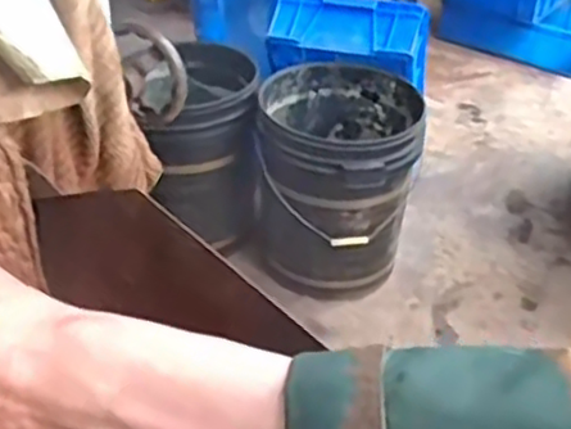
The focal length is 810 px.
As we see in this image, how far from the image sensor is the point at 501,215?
2.272 metres

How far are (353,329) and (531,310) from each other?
1.404 ft

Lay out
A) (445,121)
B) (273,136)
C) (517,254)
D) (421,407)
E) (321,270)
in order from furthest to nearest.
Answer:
(445,121) → (517,254) → (321,270) → (273,136) → (421,407)

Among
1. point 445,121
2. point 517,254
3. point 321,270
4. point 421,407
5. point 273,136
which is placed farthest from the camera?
point 445,121

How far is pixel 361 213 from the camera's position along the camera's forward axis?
1.764m

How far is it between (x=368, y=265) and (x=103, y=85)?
1297 millimetres

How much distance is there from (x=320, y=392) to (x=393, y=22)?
1.775 meters

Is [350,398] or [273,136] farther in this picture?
[273,136]

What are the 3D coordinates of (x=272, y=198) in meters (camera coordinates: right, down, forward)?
(-0.029, -0.036, 1.823)

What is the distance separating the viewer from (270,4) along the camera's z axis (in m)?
2.328

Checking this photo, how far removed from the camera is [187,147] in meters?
1.810

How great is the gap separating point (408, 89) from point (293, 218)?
0.404 m

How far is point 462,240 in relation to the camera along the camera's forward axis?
2.153 m

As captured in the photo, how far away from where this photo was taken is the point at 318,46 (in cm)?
194.3

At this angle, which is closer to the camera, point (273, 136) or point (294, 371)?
point (294, 371)

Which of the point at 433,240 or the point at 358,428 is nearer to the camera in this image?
the point at 358,428

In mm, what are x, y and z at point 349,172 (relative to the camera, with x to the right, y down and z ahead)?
(132, -86, 1676)

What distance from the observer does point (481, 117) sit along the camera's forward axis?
273.2 cm

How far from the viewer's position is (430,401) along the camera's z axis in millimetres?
259

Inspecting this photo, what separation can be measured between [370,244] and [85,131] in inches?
48.40

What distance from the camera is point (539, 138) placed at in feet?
8.575

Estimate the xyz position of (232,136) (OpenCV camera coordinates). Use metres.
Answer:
(-0.116, -0.171, 1.794)

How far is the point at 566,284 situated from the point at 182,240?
1698 mm
